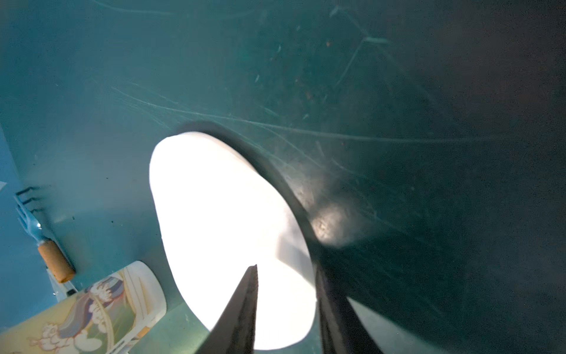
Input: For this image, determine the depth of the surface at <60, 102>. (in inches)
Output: Depth: 8 inches.
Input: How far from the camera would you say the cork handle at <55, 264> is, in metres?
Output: About 0.36 metres from the camera.
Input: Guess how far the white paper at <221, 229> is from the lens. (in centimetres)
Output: Looks like 11 centimetres.
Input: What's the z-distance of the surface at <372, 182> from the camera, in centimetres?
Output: About 7 centimetres from the camera.
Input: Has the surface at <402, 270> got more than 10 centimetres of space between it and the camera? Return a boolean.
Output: false
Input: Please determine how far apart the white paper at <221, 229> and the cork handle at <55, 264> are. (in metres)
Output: My estimate is 0.47 metres.
